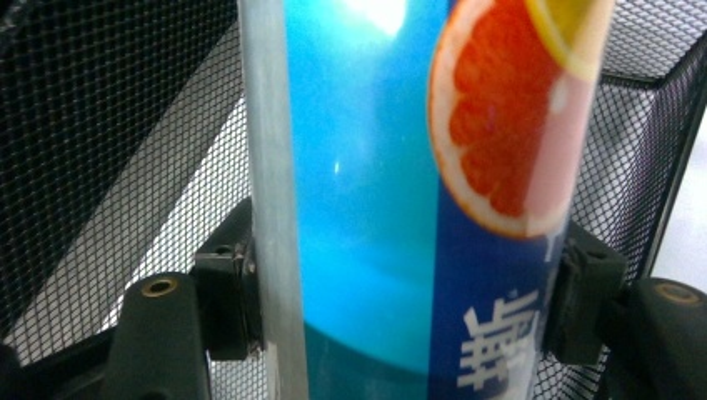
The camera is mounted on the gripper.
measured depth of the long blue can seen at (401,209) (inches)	2.0
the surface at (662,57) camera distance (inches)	6.3
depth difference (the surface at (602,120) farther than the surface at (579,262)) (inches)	4.3
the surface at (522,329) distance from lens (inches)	2.5
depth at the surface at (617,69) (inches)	7.0
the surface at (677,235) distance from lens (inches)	6.3
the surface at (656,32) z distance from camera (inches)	5.9
